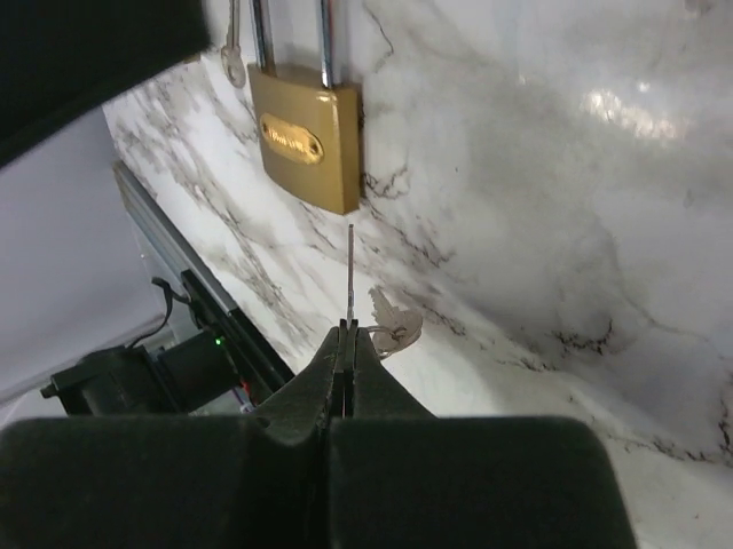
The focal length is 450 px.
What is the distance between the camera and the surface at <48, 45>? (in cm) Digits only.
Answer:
7.5
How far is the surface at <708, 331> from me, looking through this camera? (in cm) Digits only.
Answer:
9.6
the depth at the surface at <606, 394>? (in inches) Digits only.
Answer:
4.9
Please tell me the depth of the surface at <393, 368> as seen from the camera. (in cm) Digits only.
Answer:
21.3
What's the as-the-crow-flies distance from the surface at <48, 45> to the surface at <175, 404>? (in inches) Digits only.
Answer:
14.4
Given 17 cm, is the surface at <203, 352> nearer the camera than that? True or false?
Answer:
false
